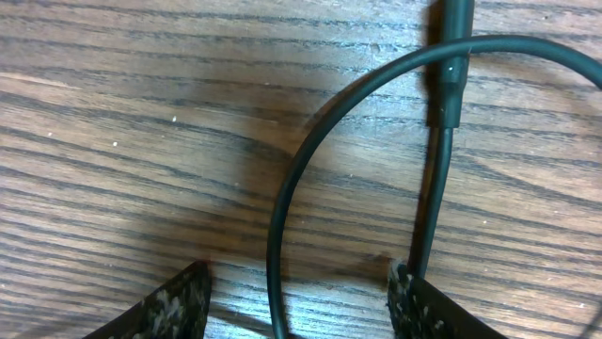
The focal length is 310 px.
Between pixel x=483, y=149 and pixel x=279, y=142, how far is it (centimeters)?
approx 6.2 cm
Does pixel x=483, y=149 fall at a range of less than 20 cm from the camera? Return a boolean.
True
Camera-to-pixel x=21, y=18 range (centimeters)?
Close to 8.4 cm.
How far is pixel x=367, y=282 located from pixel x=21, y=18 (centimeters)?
Looks like 12.7 cm.
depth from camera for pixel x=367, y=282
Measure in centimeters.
It's about 9.9 cm away.
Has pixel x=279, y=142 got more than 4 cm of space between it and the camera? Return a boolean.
True
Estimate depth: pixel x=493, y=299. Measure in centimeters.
10.1 cm from the camera.
